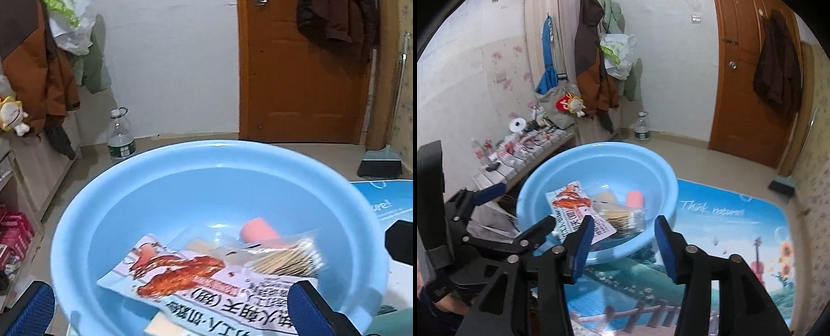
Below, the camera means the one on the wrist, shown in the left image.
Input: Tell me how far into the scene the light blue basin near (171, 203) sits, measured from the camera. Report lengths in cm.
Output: About 29.3 centimetres.
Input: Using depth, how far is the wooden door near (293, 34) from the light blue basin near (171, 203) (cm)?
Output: About 147.5 centimetres.
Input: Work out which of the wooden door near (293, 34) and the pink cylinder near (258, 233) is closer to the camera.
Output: The pink cylinder.
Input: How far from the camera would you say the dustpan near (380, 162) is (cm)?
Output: About 136.9 centimetres.
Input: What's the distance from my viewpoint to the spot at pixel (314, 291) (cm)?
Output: About 9.4 centimetres.
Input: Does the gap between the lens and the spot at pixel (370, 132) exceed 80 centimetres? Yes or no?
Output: Yes.
